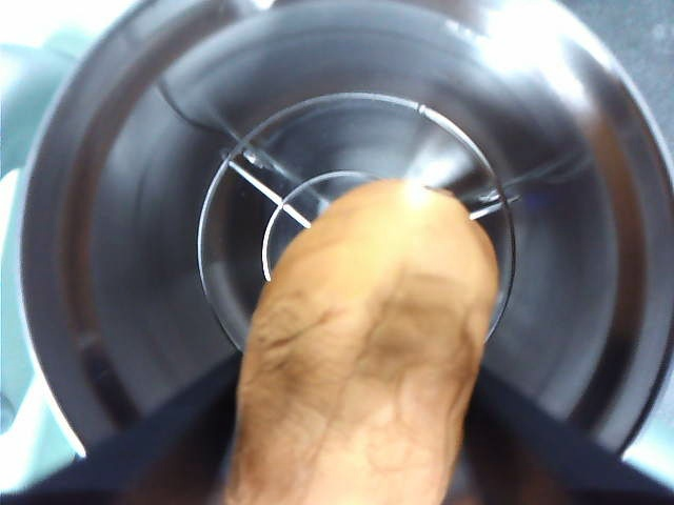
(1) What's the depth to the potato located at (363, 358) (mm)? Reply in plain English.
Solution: Roughly 80 millimetres from the viewpoint.
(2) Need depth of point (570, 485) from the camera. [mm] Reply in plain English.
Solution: The camera is 67 millimetres from point (570, 485).
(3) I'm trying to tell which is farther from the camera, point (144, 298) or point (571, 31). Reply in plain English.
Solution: Point (144, 298), I'd say.
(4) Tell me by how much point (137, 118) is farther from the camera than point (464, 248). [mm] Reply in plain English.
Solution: Close to 39 millimetres.
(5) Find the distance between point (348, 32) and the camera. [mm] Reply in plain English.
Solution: Estimated at 131 millimetres.
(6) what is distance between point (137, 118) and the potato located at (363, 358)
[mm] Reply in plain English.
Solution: ~93 millimetres
